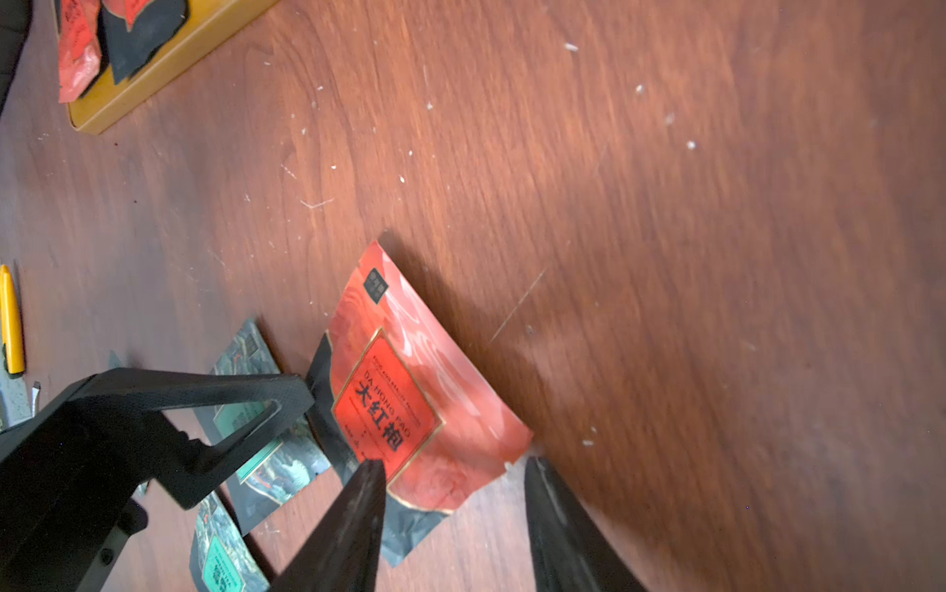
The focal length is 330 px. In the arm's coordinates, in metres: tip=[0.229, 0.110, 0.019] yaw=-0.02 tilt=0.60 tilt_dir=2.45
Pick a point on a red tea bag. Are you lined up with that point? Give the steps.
Red tea bag: at (409, 400)
Going straight down, the gripper lands at: (470, 464)
Gap right in the picture ≈ -0.022 m
Gap up in the picture ≈ 0.016 m
Picture right, in the arm's axes = (cos(yaw), sin(yaw)) = (cos(-0.02), sin(-0.02)) = (1.000, -0.020)
Picture up, in the arm's axes = (-sin(yaw), cos(yaw)) = (0.020, 1.000)
Move = gap right · picture right + gap up · picture up = -0.022 · (1.000, -0.020) + 0.016 · (0.020, 1.000) = (-0.022, 0.016) m
Goal = tip + move = (0.229, 0.110) + (-0.022, 0.016) = (0.207, 0.126) m
Distance to move = √((-0.022)² + 0.016²) = 0.027 m
Lined up (within 0.02 m)? 0.027 ≥ 0.02, so no
